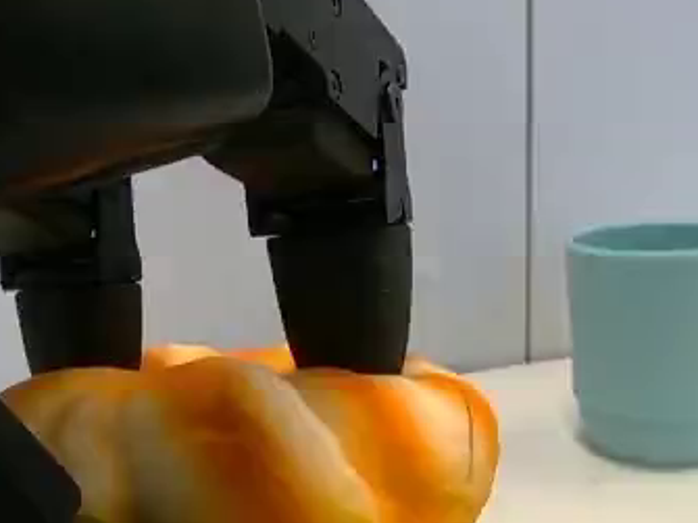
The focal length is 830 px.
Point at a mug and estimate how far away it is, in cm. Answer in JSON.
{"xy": [663, 292], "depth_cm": 31.0}
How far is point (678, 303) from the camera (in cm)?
31.0
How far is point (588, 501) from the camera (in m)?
0.321
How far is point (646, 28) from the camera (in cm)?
41.9
